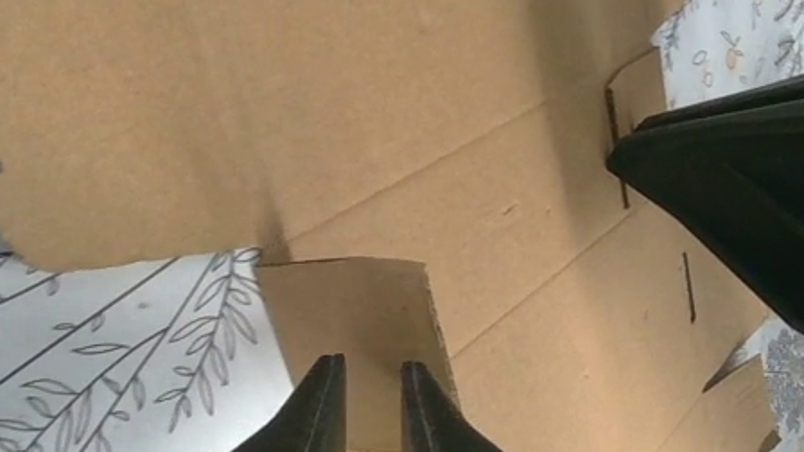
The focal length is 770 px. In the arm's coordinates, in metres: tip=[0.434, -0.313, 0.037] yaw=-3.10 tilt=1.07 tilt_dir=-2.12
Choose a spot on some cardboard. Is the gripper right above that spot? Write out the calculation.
Cardboard: at (291, 34)
Spot straight below the gripper: (367, 370)
Offset right in the image ≈ -0.002 m
Offset up in the image ≈ 0.068 m
Image right, in the arm's axes = (cos(yaw), sin(yaw)) = (cos(-3.10), sin(-3.10)) = (-0.999, -0.042)
Image up, in the arm's axes = (-sin(yaw), cos(yaw)) = (0.042, -0.999)
Move = offset right * image right + offset up * image up = -0.002 * (-0.999, -0.042) + 0.068 * (0.042, -0.999) = (0.005, -0.068) m
Target = tip + move = (0.434, -0.313) + (0.005, -0.068) = (0.439, -0.381) m
Length of the move = sqrt(0.005^2 + (-0.068)^2) = 0.068 m
Lined up (within 0.02 m)? 0.068 >= 0.02, so no
